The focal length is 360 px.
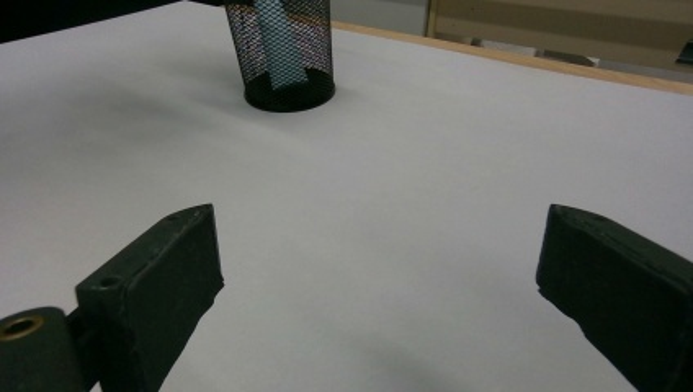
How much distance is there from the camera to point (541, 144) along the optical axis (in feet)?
0.842

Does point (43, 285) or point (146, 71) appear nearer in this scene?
point (43, 285)

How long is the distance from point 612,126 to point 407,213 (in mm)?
192

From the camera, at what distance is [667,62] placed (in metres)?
1.087

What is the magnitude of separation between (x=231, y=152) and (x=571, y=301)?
22.6 centimetres

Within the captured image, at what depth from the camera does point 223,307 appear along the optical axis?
161 mm

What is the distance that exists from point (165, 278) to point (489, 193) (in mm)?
195

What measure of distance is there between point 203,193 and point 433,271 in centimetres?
14.6

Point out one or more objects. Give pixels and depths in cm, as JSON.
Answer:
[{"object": "cup", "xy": [281, 56], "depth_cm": 27.2}]

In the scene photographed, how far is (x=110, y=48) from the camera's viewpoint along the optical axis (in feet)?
1.425

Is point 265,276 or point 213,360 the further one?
point 265,276

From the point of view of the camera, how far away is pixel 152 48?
1.418 feet

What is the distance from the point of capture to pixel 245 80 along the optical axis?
298 millimetres

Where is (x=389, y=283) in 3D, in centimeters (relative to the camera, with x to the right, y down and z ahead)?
(2.1, 4.2, 17.0)

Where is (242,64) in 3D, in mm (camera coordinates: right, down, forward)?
(-84, -107, 288)

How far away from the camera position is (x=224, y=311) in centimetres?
16.0

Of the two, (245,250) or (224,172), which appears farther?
(224,172)

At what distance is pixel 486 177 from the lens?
229mm
